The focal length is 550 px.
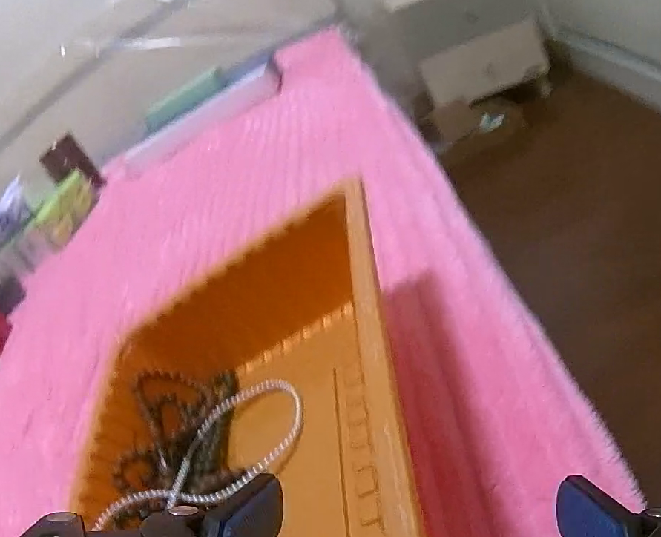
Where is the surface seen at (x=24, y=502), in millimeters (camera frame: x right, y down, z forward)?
(-292, 198, 421)

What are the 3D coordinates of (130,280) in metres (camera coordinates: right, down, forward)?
(-0.255, 0.009, 0.671)

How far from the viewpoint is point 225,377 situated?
1.204 feet

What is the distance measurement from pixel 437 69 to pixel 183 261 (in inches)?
52.33

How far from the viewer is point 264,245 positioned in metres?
0.347

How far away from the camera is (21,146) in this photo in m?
1.878

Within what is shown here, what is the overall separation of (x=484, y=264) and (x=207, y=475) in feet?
0.687

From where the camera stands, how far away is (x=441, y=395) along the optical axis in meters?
0.268

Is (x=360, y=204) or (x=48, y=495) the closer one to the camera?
(x=360, y=204)

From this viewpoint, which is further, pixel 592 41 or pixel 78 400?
pixel 592 41

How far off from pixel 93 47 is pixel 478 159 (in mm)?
1399

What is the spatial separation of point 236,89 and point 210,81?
0.130 metres

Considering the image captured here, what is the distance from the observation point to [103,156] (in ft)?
6.314

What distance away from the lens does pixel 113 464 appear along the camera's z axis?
0.293 meters

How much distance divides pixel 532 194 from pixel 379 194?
0.993m

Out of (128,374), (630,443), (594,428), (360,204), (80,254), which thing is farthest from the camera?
(80,254)

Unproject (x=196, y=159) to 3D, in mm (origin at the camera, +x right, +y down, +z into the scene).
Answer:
(-244, -198, 967)

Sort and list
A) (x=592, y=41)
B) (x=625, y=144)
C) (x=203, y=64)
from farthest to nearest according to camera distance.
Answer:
1. (x=203, y=64)
2. (x=592, y=41)
3. (x=625, y=144)

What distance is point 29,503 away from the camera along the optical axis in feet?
1.366

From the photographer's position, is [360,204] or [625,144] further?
[625,144]

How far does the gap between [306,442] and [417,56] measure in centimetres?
159.2

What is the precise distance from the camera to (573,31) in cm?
168.1

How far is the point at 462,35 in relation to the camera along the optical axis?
1618mm
